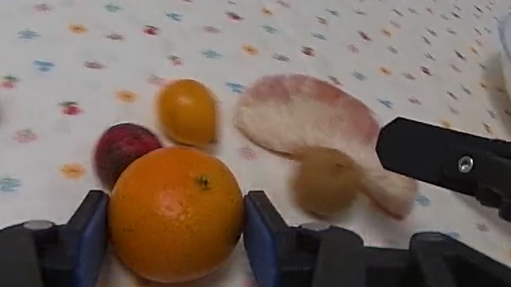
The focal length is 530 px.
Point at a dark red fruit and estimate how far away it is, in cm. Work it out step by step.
Pixel: (123, 143)
Edge pixels: (96, 169), (145, 128)
Span in pixels = sqrt((145 - 96)^2 + (169 - 128)^2) = 64 px
Physical span: about 2.3 cm
Distance = focal length * physical span / span in pixels = 530 * 2.3 / 64 = 19.0 cm
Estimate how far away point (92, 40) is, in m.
0.251
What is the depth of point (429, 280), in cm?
7.8
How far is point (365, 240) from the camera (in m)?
0.196
